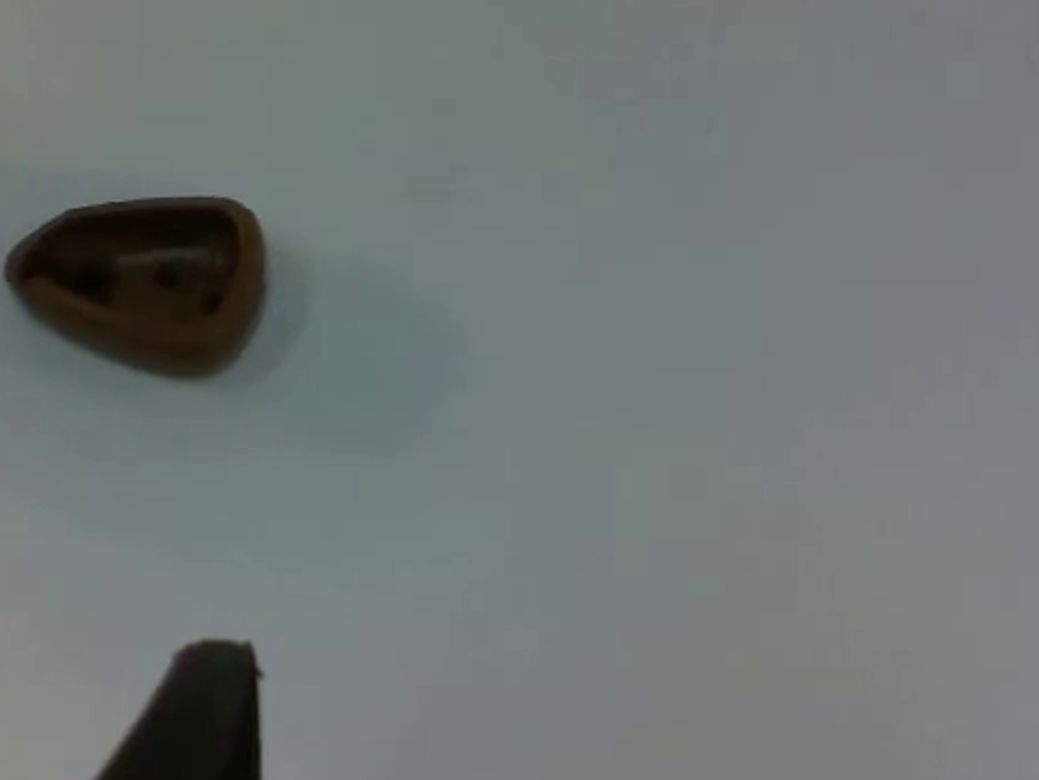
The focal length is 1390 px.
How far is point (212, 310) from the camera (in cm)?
50.8
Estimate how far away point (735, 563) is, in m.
0.45
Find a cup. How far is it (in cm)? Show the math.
Pixel: (141, 285)
Edge pixels: (12, 286), (264, 286)
Size in the image = 264 - 12 = 252 px
Actual size ≈ 9.1 cm
Distance = focal length × actual size / size in the image = 1390 × 9.1 / 252 = 50.2 cm
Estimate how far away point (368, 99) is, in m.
0.59
